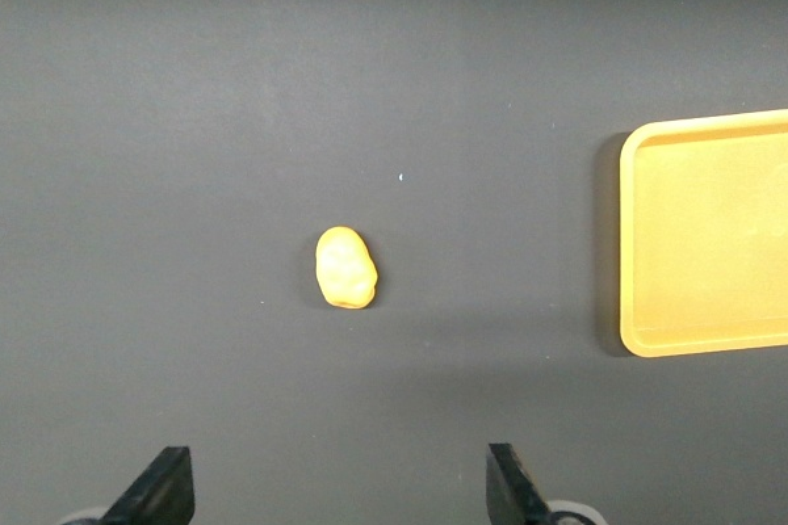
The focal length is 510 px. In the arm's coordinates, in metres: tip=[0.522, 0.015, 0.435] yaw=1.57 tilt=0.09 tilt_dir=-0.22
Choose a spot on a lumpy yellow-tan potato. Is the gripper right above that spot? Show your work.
Lumpy yellow-tan potato: pixel (347, 274)
Where the gripper would land: (370, 278)
Offset right in the picture ≈ -0.026 m
Offset up in the picture ≈ 0.006 m
Picture right, in the arm's axes = (cos(yaw), sin(yaw)) = (cos(1.57), sin(1.57)) = (0.001, 1.000)
Picture up, in the arm's axes = (-sin(yaw), cos(yaw)) = (-1.000, 0.001)
Move = offset right × picture right + offset up × picture up = -0.026 × (0.001, 1.000) + 0.006 × (-1.000, 0.001) = (-0.006, -0.026) m
Target = tip + move = (0.522, 0.015) + (-0.006, -0.026) = (0.516, -0.011) m
Distance to move = √((-0.006)² + (-0.026)²) = 0.027 m
Lined up (within 0.02 m)? 0.027 ≥ 0.02, so no
